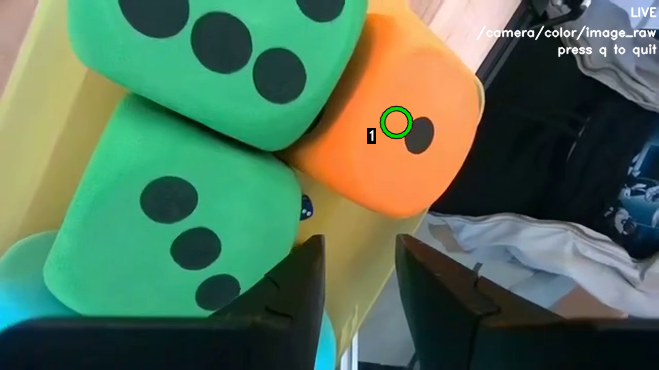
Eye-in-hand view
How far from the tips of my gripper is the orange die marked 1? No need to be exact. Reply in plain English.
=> The distance from the fingertips to the orange die marked 1 is 2in.
